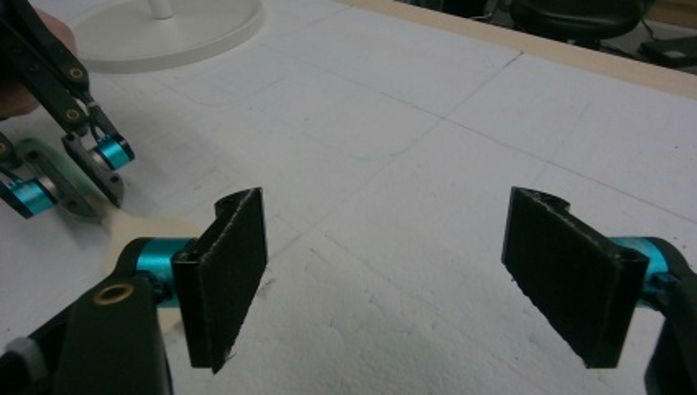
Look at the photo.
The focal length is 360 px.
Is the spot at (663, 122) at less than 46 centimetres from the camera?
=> Yes
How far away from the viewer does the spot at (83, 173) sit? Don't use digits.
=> Twenty-two centimetres
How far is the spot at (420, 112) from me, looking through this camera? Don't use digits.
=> Twenty-five centimetres
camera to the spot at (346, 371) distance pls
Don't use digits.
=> Thirteen centimetres
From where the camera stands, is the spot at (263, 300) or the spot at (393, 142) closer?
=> The spot at (263, 300)
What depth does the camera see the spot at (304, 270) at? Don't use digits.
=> Sixteen centimetres
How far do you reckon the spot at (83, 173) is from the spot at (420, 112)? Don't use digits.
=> Twenty-two centimetres
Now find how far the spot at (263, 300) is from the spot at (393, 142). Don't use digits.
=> Thirteen centimetres
